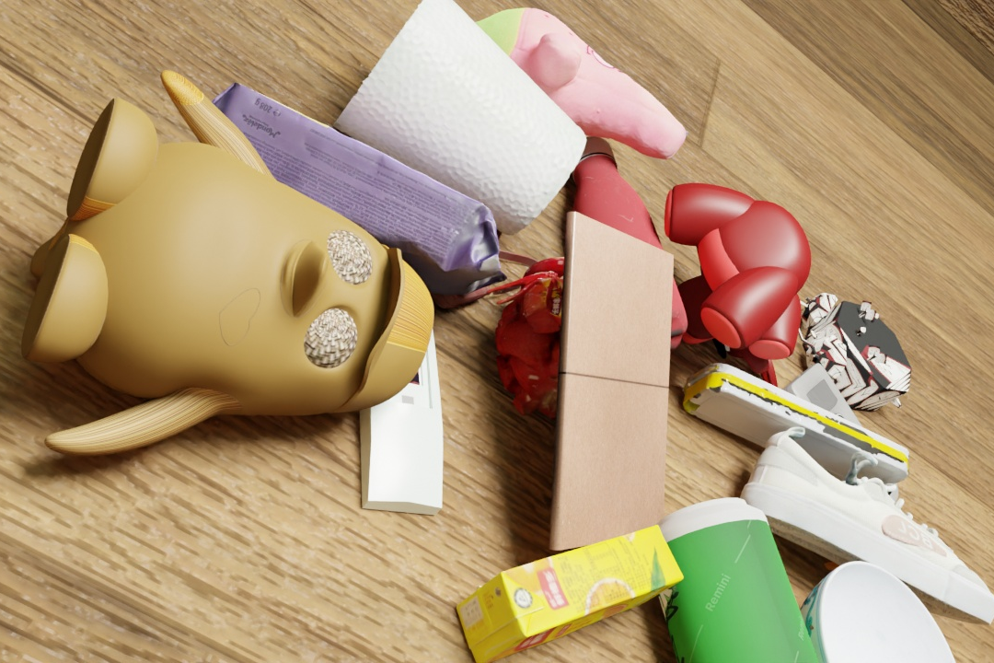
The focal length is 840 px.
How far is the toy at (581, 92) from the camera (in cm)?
75.3
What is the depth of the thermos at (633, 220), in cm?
74.2
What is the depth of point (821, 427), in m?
0.714
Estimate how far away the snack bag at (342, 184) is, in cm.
55.1
